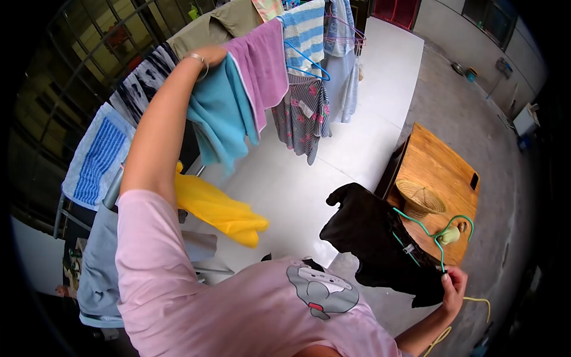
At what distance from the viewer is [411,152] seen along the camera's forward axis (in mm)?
1138

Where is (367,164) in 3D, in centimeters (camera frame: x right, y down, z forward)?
(80.6, -4.1, 167.8)

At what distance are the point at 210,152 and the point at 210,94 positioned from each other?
0.760ft

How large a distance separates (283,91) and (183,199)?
0.52 metres

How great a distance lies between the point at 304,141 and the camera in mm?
1028

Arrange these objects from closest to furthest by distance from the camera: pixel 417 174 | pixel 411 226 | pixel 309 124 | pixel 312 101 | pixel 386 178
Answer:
pixel 312 101 → pixel 309 124 → pixel 411 226 → pixel 417 174 → pixel 386 178

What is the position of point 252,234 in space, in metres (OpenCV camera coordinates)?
(-0.119, 0.235, 0.619)

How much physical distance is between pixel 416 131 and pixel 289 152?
3.744ft

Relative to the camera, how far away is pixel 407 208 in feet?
3.21

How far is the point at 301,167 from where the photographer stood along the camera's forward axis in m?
1.62

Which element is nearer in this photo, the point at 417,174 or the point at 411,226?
the point at 411,226

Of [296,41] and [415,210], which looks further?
[415,210]

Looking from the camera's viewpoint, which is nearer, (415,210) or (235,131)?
(235,131)

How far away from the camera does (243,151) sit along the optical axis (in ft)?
1.98

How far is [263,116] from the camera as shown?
0.61 m

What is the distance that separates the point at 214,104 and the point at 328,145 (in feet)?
4.77

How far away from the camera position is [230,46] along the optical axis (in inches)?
14.41

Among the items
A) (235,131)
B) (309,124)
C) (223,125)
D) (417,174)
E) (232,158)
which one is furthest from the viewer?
(417,174)

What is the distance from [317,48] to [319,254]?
5.277 ft

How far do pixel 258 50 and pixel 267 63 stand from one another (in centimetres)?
7.2

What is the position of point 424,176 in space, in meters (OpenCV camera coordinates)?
(1.026, 0.055, 1.073)

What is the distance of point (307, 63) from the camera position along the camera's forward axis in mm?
715

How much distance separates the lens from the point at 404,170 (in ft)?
3.65
